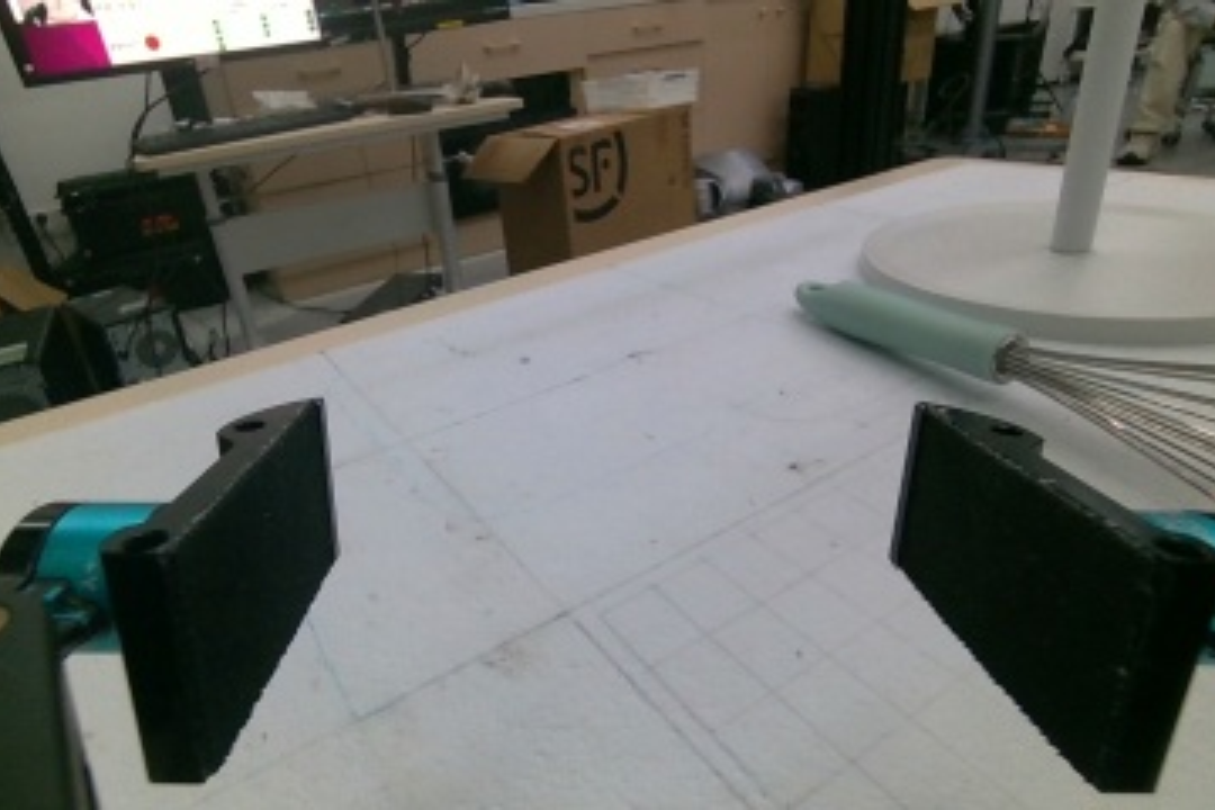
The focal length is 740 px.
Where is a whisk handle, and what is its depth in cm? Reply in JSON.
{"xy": [909, 332], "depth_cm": 31.4}
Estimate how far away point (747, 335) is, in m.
0.37
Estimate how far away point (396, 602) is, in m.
0.23
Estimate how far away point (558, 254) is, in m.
1.97
